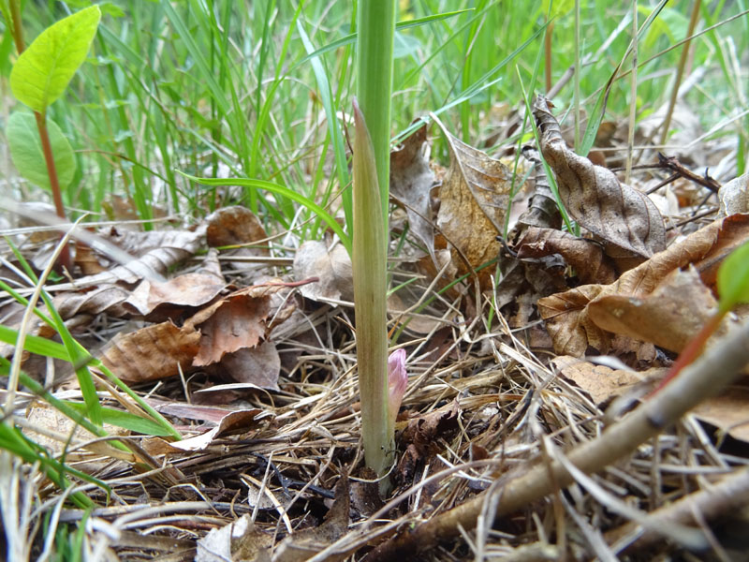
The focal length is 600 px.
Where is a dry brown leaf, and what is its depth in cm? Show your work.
Position in the image: (599, 197)
Opposite edges: (534, 103), (652, 253)
Size in pixels = √((652 − 534)² + (253 − 103)²) = 191 px
Real size ≈ 5.5 cm
Depth = focal length × real size ÷ size in pixels = 600 × 5.5 ÷ 191 = 17.3 cm
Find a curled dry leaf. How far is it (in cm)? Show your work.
Position in the image: (196, 338)
Opposite edges: (110, 368), (287, 286)
Size in pixels = √((287 − 110)² + (368 − 286)²) = 195 px
Real size ≈ 6.2 cm
Depth = focal length × real size ÷ size in pixels = 600 × 6.2 ÷ 195 = 19.1 cm
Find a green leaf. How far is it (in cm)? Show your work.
Position in the image: (278, 192)
Opposite edges: (177, 171), (349, 237)
Size in pixels = √((349 − 177)² + (237 − 171)²) = 184 px
Real size ≈ 4.5 cm
Depth = focal length × real size ÷ size in pixels = 600 × 4.5 ÷ 184 = 14.7 cm
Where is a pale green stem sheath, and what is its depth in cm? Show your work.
Position in the image: (371, 299)
Opposite edges: (354, 99), (379, 473)
Size in pixels = √((379 − 354)² + (473 − 99)²) = 375 px
Real size ≈ 8.5 cm
Depth = focal length × real size ÷ size in pixels = 600 × 8.5 ÷ 375 = 13.6 cm
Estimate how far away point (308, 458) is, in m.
0.16
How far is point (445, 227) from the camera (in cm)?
20.9
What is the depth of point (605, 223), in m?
0.17
